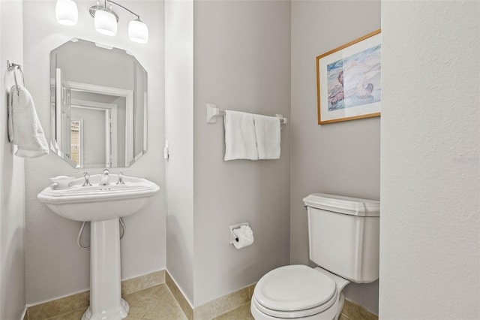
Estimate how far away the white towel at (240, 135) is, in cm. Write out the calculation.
Opposite edges: (240, 111), (240, 159)
Real size ≈ 30.9 cm
Size in the image = 159 − 111 = 48 px
Focal length ≈ 240 px
Distance = focal length × real size / size in the image = 240 × 30.9 / 48 = 154.5 cm
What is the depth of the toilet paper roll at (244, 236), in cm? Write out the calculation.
Opposite edges: (242, 225), (242, 248)
Real size ≈ 14.6 cm
Size in the image = 248 − 225 = 23 px
Distance = focal length × real size / size in the image = 240 × 14.6 / 23 = 152.3 cm
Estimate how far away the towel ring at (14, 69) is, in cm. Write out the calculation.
Opposite edges: (10, 61), (17, 88)
Real size ≈ 13.9 cm
Size in the image = √((17 − 10)² + (88 − 61)²) = 28 px
Distance = focal length × real size / size in the image = 240 × 13.9 / 28 = 119.1 cm
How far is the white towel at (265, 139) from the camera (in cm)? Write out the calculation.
Opposite edges: (267, 115), (267, 159)
Real size ≈ 30.6 cm
Size in the image = 159 − 115 = 44 px
Distance = focal length × real size / size in the image = 240 × 30.6 / 44 = 166.9 cm
